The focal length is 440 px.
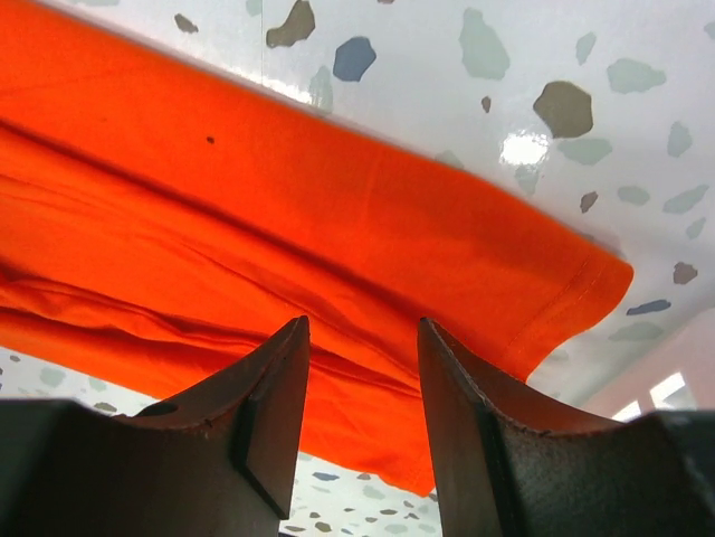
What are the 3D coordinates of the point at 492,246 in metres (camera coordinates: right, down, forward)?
(0.050, -0.011, 0.175)

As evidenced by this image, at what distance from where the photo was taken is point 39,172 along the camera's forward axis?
0.19 m

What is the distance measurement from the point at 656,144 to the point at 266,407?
0.480ft

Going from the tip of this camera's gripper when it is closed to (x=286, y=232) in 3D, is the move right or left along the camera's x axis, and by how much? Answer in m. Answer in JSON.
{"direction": "left", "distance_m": 0.033}

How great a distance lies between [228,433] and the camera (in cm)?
6.4

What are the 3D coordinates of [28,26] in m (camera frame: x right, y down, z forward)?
(-0.118, -0.087, 0.152)

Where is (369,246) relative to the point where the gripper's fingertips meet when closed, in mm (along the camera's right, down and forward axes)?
(3, -30, 37)

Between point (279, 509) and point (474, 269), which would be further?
point (474, 269)

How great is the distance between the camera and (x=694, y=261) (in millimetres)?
167

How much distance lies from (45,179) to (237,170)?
90 millimetres

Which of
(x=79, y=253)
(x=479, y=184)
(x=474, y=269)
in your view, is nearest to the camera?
(x=479, y=184)

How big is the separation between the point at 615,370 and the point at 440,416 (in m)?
0.14

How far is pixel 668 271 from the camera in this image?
17.1 centimetres

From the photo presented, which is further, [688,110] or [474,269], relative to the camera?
[474,269]

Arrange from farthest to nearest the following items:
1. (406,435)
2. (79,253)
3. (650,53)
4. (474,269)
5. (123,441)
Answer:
1. (406,435)
2. (79,253)
3. (474,269)
4. (650,53)
5. (123,441)

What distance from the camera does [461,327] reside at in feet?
0.67

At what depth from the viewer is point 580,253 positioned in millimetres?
166

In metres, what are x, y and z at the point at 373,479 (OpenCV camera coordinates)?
(0.005, 0.144, 0.310)

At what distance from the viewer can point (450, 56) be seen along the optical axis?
0.454ft

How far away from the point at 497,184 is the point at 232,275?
123 mm

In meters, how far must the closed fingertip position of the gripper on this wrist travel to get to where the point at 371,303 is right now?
0.05

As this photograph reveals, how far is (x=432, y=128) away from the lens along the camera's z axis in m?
0.15

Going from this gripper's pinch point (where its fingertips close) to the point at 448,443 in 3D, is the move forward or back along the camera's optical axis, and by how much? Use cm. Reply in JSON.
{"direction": "back", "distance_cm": 5.5}

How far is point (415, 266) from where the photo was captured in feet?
0.62

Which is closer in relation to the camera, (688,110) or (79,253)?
(688,110)

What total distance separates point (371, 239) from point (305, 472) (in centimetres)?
21.6

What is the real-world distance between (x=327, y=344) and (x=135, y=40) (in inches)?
5.75
